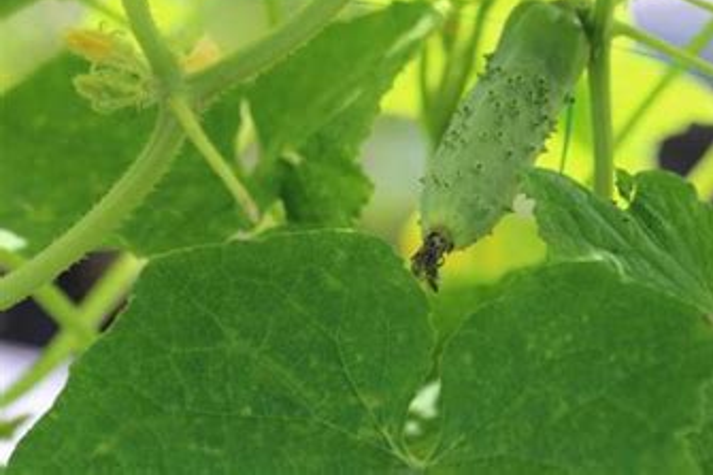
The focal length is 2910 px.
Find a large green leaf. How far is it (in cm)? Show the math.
Location: (292, 135)
Opposite edges: (141, 252), (433, 13)
Span in pixels = √((433 - 141)² + (252 - 13)²) = 377 px
True span ≈ 13.6 cm
Depth = focal length · true span / span in pixels = 2910 · 13.6 / 377 = 105.0 cm
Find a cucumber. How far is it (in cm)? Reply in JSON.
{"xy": [501, 126], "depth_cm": 88.6}
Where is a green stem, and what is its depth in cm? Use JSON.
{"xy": [603, 22], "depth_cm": 92.5}
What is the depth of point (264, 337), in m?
0.86
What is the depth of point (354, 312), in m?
0.86
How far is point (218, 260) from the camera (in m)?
0.86
